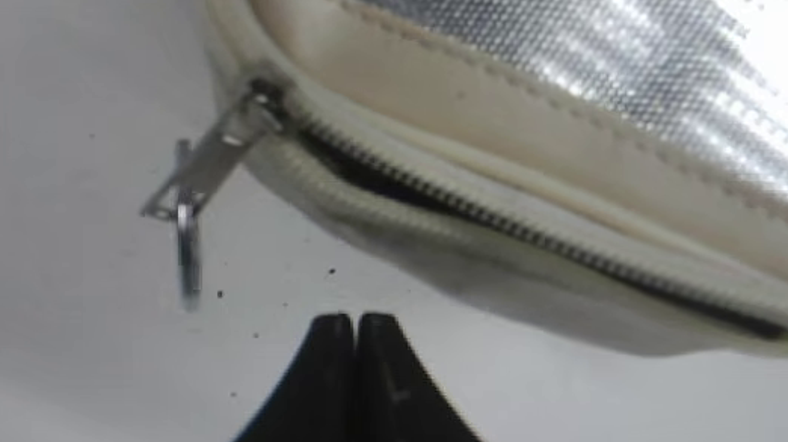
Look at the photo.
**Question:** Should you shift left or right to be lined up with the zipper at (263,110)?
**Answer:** left

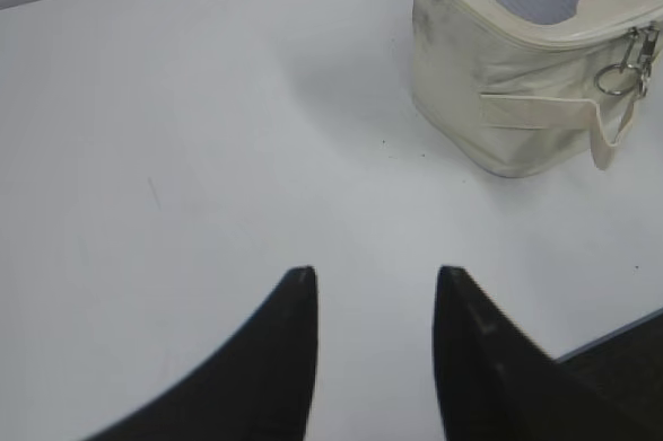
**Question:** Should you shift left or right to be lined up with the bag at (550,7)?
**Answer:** right

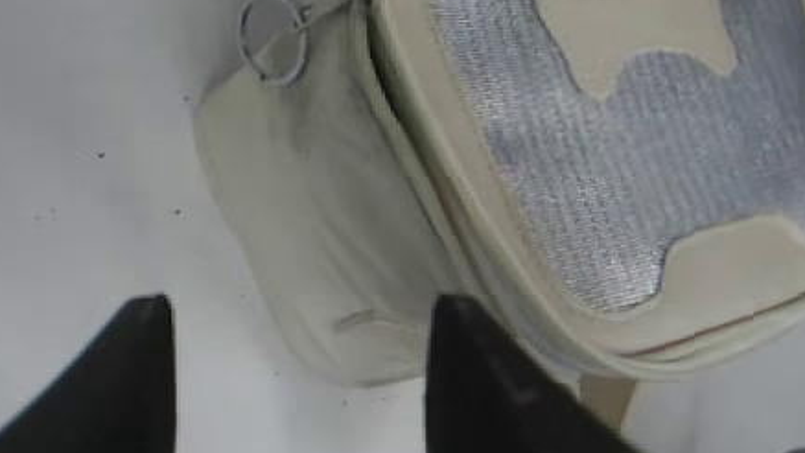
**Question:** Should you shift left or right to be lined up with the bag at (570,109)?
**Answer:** right

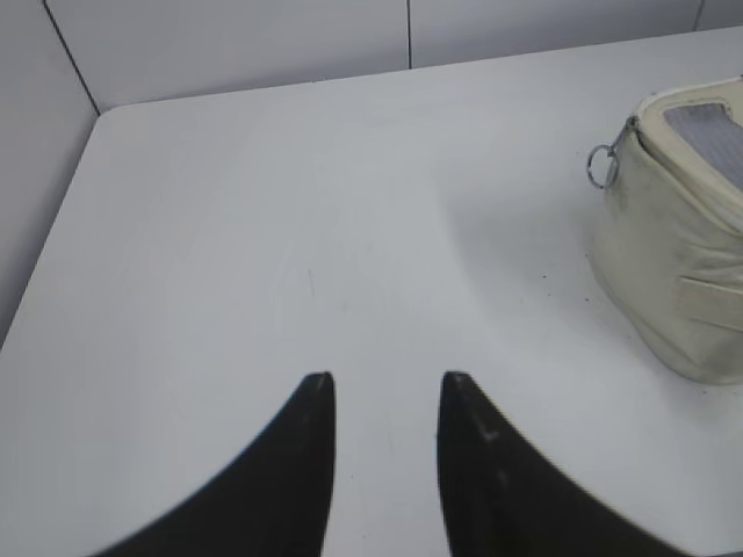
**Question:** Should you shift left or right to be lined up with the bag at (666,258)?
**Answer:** right

